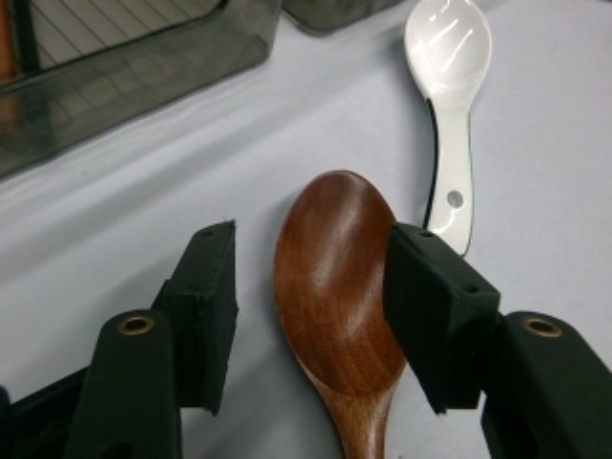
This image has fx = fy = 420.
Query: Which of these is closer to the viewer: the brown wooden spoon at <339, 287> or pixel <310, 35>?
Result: the brown wooden spoon at <339, 287>
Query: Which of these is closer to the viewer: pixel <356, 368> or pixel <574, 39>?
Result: pixel <356, 368>
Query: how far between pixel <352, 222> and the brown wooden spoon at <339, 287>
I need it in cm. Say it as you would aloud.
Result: two centimetres
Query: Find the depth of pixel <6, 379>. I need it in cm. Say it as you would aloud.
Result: nine centimetres
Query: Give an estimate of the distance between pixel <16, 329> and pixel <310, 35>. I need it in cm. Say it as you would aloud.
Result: seventeen centimetres
